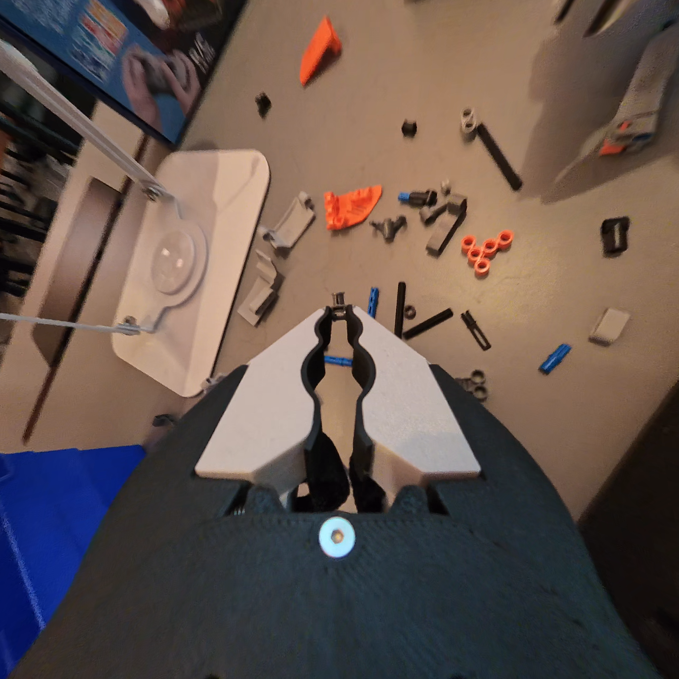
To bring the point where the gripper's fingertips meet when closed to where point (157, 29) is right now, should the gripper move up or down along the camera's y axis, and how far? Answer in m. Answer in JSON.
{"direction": "up", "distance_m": 0.257}

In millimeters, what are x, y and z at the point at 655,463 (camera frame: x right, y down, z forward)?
(125, 49, 112)

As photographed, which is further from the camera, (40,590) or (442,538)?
(40,590)

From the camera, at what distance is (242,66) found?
0.906 ft

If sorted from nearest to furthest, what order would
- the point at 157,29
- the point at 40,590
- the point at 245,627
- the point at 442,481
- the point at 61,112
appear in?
the point at 245,627, the point at 442,481, the point at 40,590, the point at 61,112, the point at 157,29

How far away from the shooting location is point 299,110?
0.24 meters

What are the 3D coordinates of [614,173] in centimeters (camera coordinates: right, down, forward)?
(13.5, -8.2, 14.0)

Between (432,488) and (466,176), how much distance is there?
0.18 metres

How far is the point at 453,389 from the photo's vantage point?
85 mm

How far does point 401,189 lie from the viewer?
189 millimetres

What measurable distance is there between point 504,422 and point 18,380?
25.12 inches

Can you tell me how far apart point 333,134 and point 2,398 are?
629mm

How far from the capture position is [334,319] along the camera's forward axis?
0.14 m

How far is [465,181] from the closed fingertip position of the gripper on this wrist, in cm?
11.2

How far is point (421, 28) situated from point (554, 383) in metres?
0.25

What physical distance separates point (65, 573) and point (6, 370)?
19.49 inches

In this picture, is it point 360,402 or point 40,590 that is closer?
point 360,402

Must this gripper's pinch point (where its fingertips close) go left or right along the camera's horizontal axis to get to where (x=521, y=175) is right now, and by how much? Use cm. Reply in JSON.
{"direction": "right", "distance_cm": 10.1}

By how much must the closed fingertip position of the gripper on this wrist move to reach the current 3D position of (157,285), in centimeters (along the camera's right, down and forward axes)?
(-17.7, -3.7, 12.6)

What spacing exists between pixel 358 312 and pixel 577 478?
0.13 meters

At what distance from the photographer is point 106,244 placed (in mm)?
368

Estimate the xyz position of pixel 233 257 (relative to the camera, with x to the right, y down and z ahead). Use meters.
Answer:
(-0.093, -0.072, 0.249)

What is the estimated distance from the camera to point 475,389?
6.06 inches

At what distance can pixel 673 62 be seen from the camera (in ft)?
0.40

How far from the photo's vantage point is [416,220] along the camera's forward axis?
0.18m

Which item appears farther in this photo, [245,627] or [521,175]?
[521,175]

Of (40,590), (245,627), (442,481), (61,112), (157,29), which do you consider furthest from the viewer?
(157,29)
